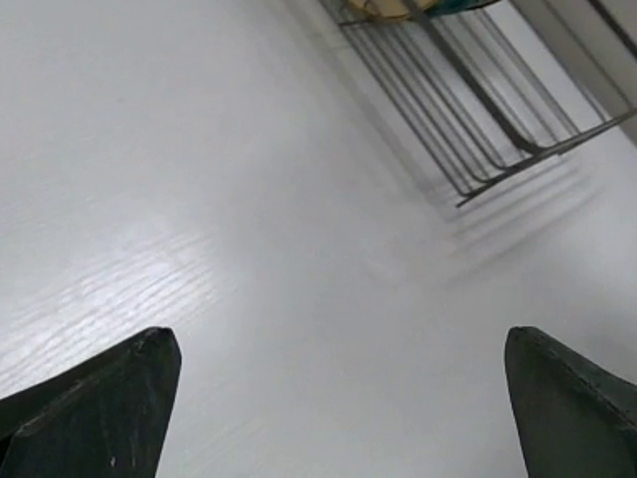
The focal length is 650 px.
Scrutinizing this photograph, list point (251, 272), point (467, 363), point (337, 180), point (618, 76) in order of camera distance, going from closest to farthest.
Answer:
point (251, 272) → point (467, 363) → point (337, 180) → point (618, 76)

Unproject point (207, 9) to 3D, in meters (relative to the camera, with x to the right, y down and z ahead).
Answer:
(-0.092, -0.191, 0.551)

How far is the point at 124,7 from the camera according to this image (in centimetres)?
51.5

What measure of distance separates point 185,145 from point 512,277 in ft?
0.939

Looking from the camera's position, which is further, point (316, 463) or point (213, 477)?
point (316, 463)

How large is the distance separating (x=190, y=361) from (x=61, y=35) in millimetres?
257

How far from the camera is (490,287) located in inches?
20.64

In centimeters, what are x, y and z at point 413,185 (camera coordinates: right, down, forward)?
(8.1, -4.5, 54.8)

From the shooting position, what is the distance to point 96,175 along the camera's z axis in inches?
16.98

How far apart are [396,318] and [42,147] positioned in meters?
0.264

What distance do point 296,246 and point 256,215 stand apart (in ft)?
0.118

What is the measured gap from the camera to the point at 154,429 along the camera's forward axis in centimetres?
13.5

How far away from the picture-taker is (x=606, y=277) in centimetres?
59.2

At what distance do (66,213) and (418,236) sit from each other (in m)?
0.260

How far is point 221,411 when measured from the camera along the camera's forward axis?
0.384m

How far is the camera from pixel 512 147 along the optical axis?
0.630 m

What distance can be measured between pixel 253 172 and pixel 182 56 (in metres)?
0.111

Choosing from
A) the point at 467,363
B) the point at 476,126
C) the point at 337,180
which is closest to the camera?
the point at 467,363

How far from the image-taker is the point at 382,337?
45.7cm

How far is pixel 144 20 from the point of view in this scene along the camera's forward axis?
0.516 meters

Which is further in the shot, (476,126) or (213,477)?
(476,126)

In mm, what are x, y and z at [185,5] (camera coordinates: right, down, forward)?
(-108, -190, 544)

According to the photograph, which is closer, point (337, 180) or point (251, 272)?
point (251, 272)
